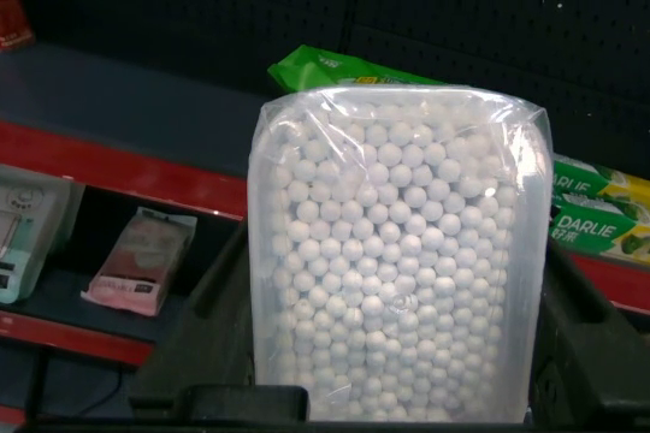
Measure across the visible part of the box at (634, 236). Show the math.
True span ≈ 5.8 cm
Opposite edges: (630, 258), (641, 202)
Apparent span = √((641 - 630)² + (258 - 202)²) = 57 px
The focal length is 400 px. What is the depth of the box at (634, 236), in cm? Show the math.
Depth = focal length × true span / apparent span = 400 × 5.8 / 57 = 40.7 cm
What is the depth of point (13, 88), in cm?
36.9
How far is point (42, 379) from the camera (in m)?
0.892
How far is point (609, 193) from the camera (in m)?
0.413
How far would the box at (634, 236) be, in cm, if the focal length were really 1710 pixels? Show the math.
Depth = focal length × true span / apparent span = 1710 × 5.8 / 57 = 174.0 cm
